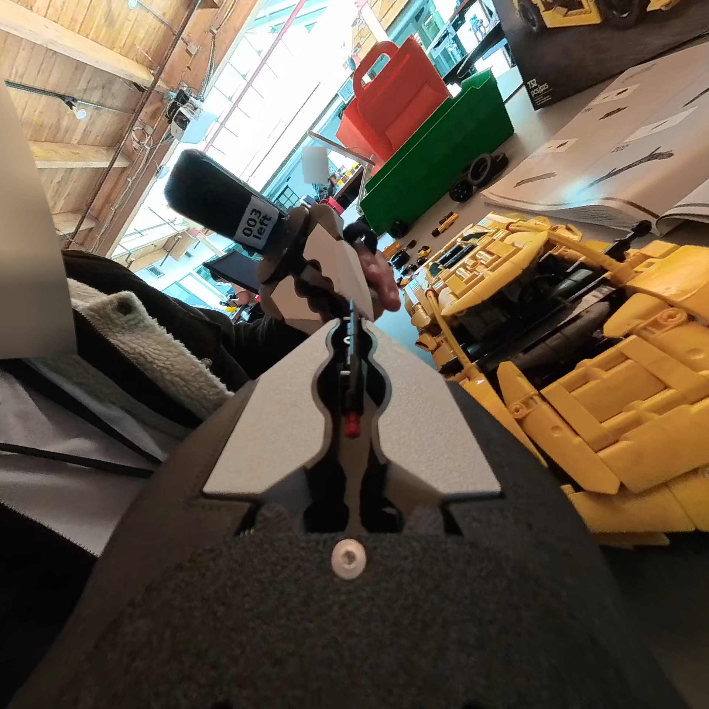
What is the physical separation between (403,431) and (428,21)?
6568 millimetres

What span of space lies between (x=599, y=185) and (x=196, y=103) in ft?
16.95

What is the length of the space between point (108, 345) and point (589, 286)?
1.288 feet

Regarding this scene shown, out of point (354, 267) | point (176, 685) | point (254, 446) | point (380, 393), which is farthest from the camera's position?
point (354, 267)

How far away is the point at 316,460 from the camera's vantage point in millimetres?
70

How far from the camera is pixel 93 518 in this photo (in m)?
0.24

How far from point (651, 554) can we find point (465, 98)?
0.61 metres

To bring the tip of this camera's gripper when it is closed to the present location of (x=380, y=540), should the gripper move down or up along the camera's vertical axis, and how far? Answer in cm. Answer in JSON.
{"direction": "down", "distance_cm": 4.8}

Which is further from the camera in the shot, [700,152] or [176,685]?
[700,152]

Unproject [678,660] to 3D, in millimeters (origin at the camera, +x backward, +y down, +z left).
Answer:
(-91, 93, -99)

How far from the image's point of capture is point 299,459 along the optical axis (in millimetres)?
71

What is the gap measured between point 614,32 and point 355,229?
16.53 inches

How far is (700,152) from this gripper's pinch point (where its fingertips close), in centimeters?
23.9

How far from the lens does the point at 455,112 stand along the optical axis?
48.5 centimetres

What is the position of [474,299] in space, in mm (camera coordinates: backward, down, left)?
(-168, -31, -68)

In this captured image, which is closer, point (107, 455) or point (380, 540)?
point (380, 540)

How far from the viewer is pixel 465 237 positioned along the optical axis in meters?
0.25

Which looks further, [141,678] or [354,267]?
[354,267]

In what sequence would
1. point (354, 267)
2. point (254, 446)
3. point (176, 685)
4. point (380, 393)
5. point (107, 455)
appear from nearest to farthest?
point (176, 685) < point (254, 446) < point (380, 393) < point (354, 267) < point (107, 455)

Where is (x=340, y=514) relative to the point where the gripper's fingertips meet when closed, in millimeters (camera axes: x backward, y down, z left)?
(-76, 138, 10)

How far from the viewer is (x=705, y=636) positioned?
90 mm

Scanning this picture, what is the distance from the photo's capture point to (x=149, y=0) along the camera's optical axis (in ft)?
10.42

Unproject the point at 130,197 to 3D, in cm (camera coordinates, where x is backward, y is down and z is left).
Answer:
(-446.2, -235.7, 335.9)

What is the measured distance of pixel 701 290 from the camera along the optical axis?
0.11 m

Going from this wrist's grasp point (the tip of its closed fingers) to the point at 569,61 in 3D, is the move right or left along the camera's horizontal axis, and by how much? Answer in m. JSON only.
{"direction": "right", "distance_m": 0.286}

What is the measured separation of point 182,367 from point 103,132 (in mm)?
5653

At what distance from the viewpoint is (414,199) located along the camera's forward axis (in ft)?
1.88
